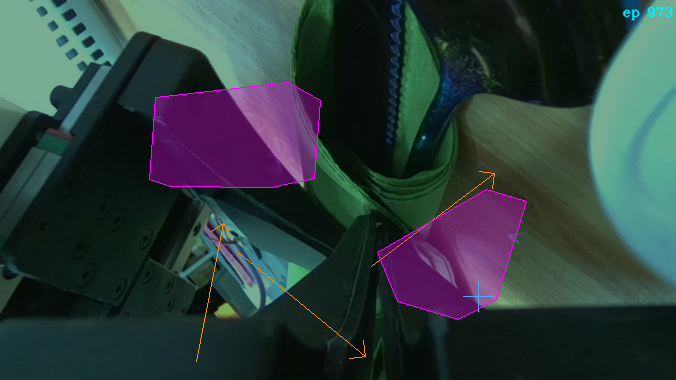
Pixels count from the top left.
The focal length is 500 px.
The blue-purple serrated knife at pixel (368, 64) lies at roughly 10.1 centimetres from the camera.
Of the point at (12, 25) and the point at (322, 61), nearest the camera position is the point at (322, 61).
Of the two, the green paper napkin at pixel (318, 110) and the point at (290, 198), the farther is the point at (290, 198).
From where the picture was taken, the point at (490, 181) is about 10.2 centimetres away.
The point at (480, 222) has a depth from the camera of 11.7 centimetres.
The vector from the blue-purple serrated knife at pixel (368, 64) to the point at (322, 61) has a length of 1.5 centimetres.
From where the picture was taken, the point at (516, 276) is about 11.9 centimetres away.
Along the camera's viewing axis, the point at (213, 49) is 20.4 centimetres out.
